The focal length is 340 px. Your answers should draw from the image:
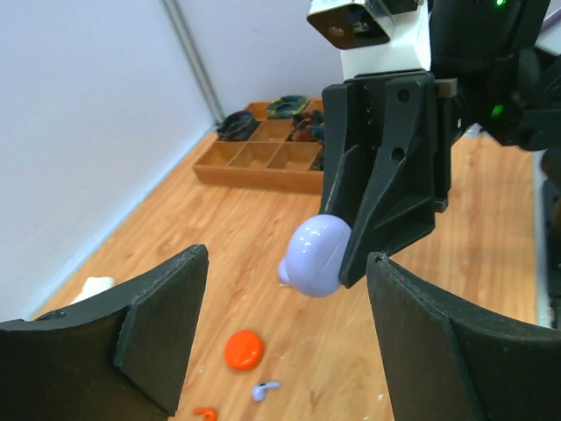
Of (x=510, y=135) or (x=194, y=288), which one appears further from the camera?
(x=510, y=135)

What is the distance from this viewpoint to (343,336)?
411 mm

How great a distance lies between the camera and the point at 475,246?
17.84 inches

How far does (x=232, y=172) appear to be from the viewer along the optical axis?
2.170 ft

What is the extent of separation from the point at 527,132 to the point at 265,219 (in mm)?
411

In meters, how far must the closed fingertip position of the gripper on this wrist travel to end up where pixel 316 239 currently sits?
0.044

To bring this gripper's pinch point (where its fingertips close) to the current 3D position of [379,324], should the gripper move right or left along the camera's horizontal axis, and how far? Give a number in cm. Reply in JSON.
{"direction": "right", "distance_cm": 3.5}

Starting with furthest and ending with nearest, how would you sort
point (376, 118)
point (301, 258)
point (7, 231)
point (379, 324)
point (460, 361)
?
point (7, 231), point (376, 118), point (301, 258), point (379, 324), point (460, 361)

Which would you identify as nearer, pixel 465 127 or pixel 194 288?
pixel 194 288

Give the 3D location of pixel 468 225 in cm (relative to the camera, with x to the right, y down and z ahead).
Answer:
(25.8, 1.7, 48.0)

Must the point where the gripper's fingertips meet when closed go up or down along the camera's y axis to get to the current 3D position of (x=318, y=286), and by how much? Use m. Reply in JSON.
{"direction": "down", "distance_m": 0.022}

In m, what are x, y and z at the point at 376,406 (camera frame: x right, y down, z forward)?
(0.093, 0.198, 0.348)

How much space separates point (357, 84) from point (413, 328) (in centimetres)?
17.1

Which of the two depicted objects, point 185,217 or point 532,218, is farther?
point 185,217

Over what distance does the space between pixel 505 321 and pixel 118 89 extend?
2.562 ft

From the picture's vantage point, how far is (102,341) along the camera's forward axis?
6.9 cm

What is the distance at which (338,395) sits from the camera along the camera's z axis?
36.6cm

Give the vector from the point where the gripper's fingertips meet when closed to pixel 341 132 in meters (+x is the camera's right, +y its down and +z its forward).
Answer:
(0.037, -0.072, 0.074)

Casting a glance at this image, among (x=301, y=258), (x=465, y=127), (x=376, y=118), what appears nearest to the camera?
(x=301, y=258)

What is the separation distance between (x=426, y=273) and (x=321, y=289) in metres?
0.300

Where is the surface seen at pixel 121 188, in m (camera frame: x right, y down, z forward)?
(-0.352, -0.055, 0.729)

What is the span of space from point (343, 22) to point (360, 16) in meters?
0.013

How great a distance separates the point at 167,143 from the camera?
0.828 metres

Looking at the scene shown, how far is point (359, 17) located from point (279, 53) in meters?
0.620

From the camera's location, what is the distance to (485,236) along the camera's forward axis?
1.507 feet

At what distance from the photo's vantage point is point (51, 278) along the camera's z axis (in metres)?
0.624

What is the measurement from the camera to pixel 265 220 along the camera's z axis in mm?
598
